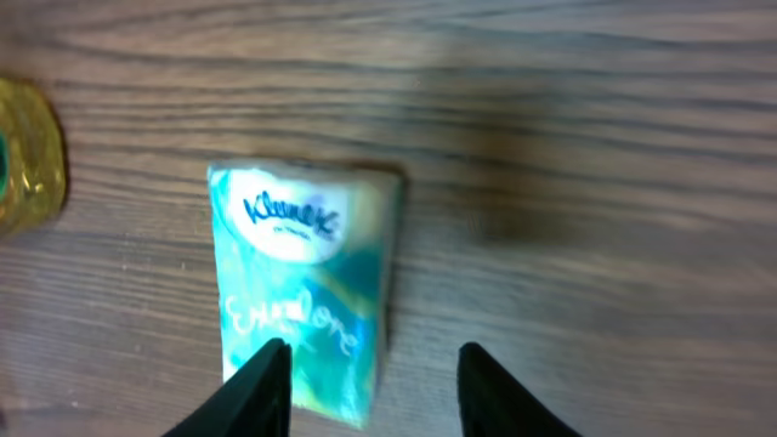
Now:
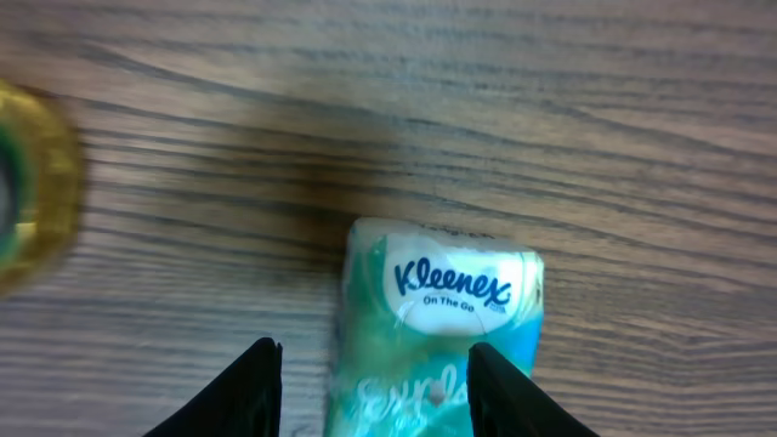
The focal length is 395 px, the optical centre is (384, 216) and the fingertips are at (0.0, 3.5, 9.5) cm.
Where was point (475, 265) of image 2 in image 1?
[304, 195]
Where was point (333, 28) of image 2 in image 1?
out of view
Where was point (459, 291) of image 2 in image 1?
[294, 221]
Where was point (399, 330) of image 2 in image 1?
[252, 256]
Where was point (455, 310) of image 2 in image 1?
[298, 238]
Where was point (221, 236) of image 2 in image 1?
[157, 181]
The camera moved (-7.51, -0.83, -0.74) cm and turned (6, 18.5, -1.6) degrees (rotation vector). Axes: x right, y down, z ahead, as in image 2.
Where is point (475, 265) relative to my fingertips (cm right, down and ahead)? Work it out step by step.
Same point in image 1: (304, 195)
Lens distortion: small
With the camera's turn undone = (304, 195) rotated by (-6, -18.5, 1.6) degrees = (157, 232)
Disparity in x = 157 - 475 = -318 px
Pixels from centre = 157 - 384 = -227 px
Depth = (focal length * move right - pixels from centre * move ahead) / disparity = (395 * (-7.51) - (-227) * (-0.74)) / (-318) = (-2966.45 - 167.98) / (-318) = -3134.43 / (-318) = 9.9 cm
Right of the camera = (x - centre x) * depth / focal length = (475 - 384) * 9.9 / 395 = 2.3 cm
Down from the camera = (y - centre y) * depth / focal length = (265 - 216) * 9.9 / 395 = 1.2 cm
Offset = (right, down, depth) - fingertips = (2.3, 1.2, 9.9) - (0.0, 3.5, 9.5) = (2.3, -2.3, 0.4) cm
Between the fingers? no
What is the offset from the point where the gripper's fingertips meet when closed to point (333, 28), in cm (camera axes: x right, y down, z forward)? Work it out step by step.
Same point in image 1: out of view, so can't triangulate
Depth by eye ~ 11.1 cm
Right of the camera = (x - centre x) * depth / focal length = (333 - 384) * 11.1 / 395 = -1.4 cm
Down from the camera = (y - centre y) * depth / focal length = (28 - 216) * 11.1 / 395 = -5.3 cm
Offset = (right, down, depth) - fingertips = (-1.4, -5.3, 11.1) - (0.0, 3.5, 9.5) = (-1.4, -8.8, 1.6) cm
Between the fingers? no
